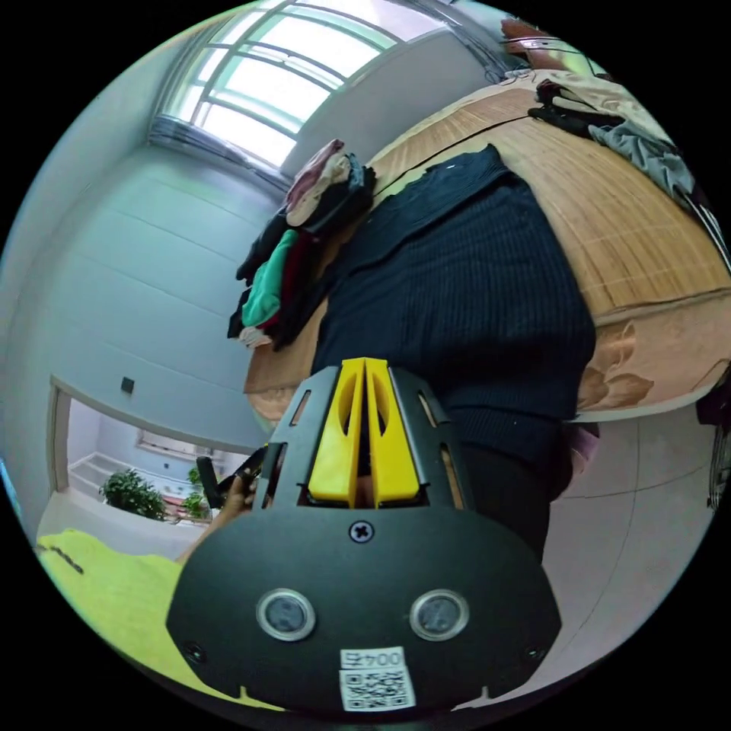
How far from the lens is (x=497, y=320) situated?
19.1 cm

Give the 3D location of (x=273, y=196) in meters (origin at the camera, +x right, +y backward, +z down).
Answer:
(-1.001, -1.674, -1.862)

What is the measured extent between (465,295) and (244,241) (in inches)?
81.25

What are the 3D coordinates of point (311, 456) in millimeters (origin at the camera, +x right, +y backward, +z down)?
(-19, -69, 29)

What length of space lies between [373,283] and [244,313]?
1.993 ft

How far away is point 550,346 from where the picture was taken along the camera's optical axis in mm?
152

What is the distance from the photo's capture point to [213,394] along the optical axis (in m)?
1.28

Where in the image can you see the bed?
[647, 229]

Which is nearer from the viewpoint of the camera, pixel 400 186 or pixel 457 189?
pixel 457 189

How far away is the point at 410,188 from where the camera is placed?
435mm

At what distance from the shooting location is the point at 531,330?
16.4 cm

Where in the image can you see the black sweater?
(465, 296)

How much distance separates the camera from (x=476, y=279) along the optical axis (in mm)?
225

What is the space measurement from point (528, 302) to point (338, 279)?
17.79 inches

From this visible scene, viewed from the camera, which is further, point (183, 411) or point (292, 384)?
point (183, 411)

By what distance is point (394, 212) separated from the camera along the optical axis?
0.45m

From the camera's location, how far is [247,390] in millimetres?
905

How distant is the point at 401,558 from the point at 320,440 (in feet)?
0.16

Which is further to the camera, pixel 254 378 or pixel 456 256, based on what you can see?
pixel 254 378
